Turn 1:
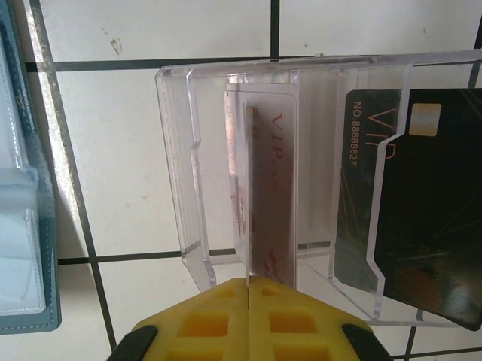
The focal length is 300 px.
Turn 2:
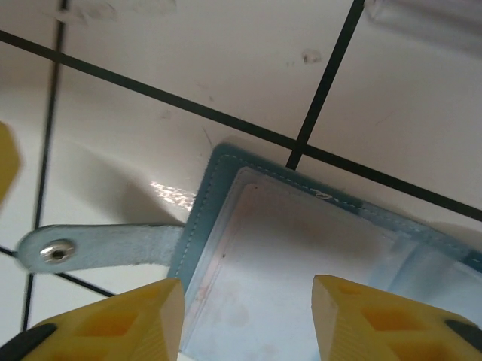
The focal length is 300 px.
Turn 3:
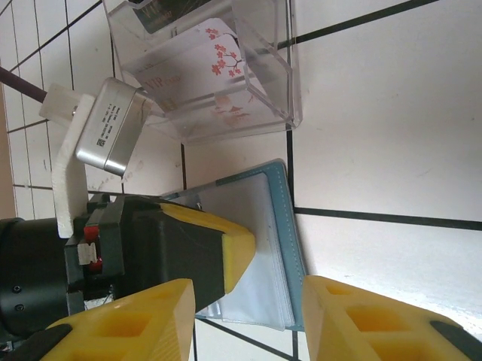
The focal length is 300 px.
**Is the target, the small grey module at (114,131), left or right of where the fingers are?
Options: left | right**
left

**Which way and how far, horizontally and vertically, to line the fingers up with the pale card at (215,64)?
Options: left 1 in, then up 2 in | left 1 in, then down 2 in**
left 1 in, then up 2 in

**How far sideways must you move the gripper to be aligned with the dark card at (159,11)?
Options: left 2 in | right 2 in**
left 2 in

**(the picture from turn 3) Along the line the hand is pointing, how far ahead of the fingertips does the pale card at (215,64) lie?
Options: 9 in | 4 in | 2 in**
4 in

